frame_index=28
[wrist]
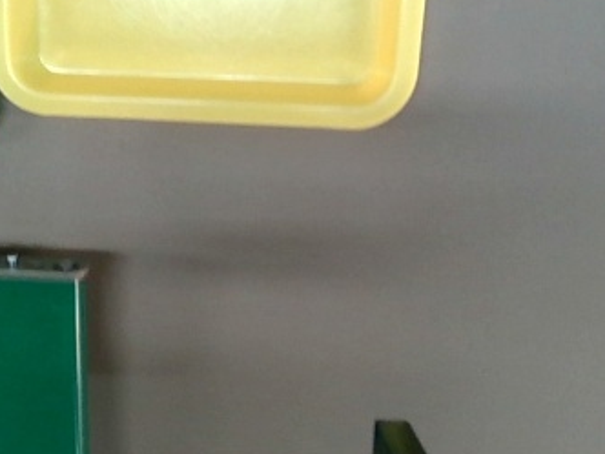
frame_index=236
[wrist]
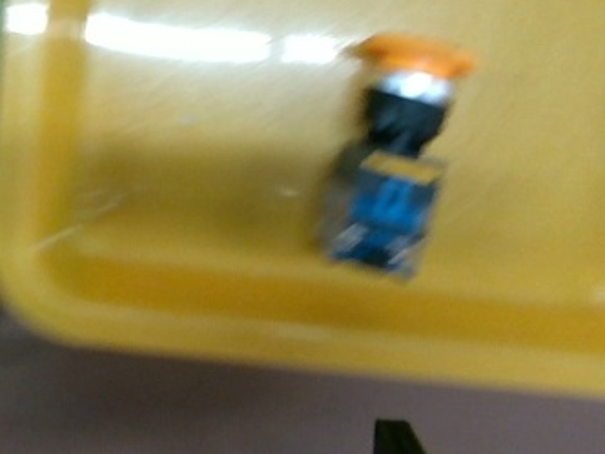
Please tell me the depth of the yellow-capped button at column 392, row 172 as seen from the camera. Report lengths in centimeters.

23.4

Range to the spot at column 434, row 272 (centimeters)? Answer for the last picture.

27.9

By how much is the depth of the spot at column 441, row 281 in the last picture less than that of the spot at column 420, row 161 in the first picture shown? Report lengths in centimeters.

19.3

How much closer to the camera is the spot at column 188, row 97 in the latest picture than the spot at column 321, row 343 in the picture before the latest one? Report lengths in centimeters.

25.6

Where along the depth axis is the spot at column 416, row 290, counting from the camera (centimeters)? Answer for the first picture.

50.0

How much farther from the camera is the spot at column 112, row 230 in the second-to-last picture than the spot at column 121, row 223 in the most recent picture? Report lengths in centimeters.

22.0

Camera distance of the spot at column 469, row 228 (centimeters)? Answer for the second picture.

27.8

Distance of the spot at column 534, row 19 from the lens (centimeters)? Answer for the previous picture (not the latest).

45.1

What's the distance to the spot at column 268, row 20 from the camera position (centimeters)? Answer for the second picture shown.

25.2

